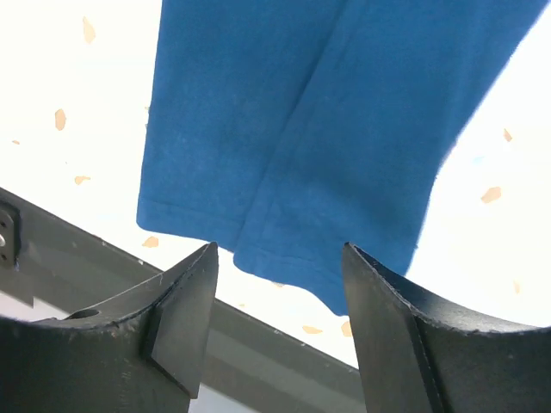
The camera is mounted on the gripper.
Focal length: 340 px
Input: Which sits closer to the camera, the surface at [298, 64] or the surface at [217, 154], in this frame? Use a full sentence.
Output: In this photo, of the surface at [298, 64] and the surface at [217, 154], the one closer to the camera is the surface at [298, 64].
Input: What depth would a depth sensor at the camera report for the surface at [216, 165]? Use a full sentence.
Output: As far as I can tell, the surface at [216, 165] is 226 millimeters from the camera.
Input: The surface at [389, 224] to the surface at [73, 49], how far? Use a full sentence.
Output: The surface at [73, 49] lies at a distance from the surface at [389, 224] of about 235 millimeters.
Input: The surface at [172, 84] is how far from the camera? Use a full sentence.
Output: Looking through the camera, the surface at [172, 84] is about 210 millimeters away.
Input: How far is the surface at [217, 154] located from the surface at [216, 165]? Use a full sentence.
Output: The estimated distance from the surface at [216, 165] to the surface at [217, 154] is 8 millimeters.
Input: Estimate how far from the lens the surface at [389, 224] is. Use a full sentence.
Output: Relative to the camera, the surface at [389, 224] sits at a depth of 209 millimeters.
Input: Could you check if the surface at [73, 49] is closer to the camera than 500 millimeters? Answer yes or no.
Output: Yes.
